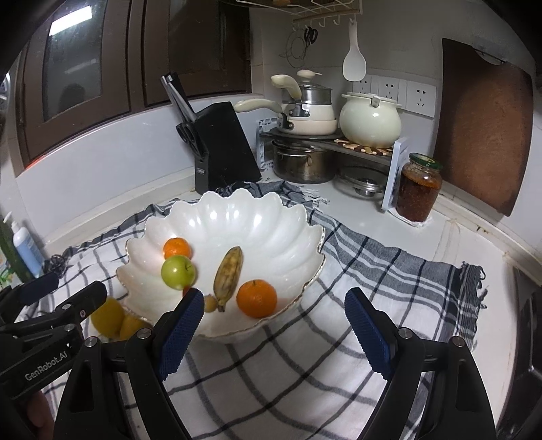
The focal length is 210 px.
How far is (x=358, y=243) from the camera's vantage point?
1.089ft

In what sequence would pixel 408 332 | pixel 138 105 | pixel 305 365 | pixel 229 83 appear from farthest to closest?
pixel 229 83, pixel 138 105, pixel 305 365, pixel 408 332

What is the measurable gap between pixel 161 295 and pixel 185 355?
9.5cm

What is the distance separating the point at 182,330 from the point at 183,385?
0.533 ft

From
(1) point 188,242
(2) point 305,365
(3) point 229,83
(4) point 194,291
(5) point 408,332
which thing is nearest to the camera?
(5) point 408,332

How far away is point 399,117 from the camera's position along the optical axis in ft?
1.239

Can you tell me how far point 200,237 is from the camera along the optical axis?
0.357 metres

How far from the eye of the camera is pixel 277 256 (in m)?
0.324

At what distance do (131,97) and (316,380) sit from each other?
69.9 centimetres

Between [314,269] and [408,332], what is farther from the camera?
[314,269]

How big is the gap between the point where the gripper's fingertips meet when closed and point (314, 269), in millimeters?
115

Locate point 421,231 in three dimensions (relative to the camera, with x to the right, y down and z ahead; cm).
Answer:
(33.1, -0.2, 38.5)

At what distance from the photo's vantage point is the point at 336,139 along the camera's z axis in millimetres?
474

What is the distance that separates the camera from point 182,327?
0.265 ft

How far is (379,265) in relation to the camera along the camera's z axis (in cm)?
30.0

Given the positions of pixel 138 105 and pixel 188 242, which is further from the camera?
pixel 138 105

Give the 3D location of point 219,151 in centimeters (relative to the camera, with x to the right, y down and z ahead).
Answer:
(-12.9, -19.0, 45.3)

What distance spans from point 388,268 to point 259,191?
323 millimetres

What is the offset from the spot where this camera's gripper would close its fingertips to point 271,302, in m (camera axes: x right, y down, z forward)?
(-0.004, 0.041, 0.093)

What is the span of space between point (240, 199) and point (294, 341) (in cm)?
25.8

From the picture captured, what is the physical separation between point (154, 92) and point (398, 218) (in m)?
0.713

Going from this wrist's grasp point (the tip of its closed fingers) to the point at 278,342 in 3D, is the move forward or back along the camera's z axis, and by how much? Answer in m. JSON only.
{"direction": "forward", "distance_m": 0.089}

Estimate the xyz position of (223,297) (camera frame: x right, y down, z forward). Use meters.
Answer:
(-0.063, 0.081, 0.247)

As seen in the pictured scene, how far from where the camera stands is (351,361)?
19.1cm

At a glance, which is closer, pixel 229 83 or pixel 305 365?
pixel 305 365

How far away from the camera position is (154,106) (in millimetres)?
432

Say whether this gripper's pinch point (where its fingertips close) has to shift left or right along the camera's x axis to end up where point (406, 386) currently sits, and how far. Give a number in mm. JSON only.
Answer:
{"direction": "right", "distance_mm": 40}
